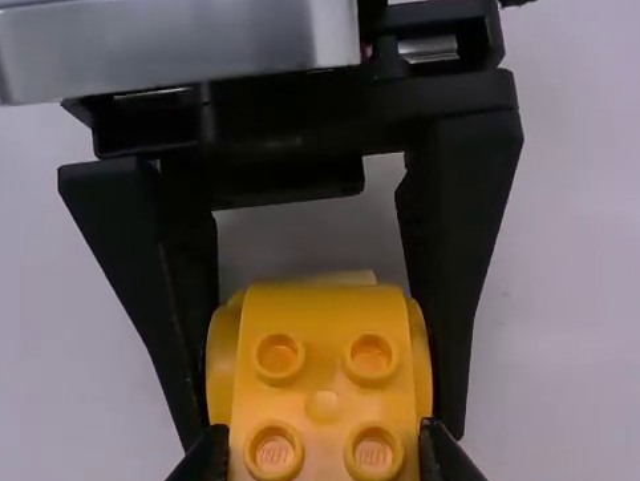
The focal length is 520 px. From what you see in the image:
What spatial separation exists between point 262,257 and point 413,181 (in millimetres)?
70

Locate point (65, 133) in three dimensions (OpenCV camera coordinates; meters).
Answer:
(-0.107, -0.045, 0.219)

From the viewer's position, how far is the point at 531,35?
0.25 m

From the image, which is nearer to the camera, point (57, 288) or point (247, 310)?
point (247, 310)

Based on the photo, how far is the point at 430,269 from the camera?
12.0cm

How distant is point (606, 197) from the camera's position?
188 mm

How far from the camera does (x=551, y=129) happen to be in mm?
210

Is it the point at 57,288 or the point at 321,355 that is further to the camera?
the point at 57,288

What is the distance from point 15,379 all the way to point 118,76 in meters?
0.13

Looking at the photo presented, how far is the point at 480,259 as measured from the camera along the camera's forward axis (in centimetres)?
11.4

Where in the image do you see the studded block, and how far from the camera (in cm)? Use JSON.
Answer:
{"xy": [323, 403], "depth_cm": 8.8}

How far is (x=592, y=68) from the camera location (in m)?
0.23

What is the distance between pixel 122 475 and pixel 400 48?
0.13 meters

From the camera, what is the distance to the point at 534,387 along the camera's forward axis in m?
0.15

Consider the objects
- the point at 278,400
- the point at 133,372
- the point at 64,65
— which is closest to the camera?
the point at 64,65

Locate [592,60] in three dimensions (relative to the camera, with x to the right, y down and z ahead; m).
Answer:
(0.122, -0.081, 0.235)

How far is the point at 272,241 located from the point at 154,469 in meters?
0.08

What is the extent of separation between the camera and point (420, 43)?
114 millimetres
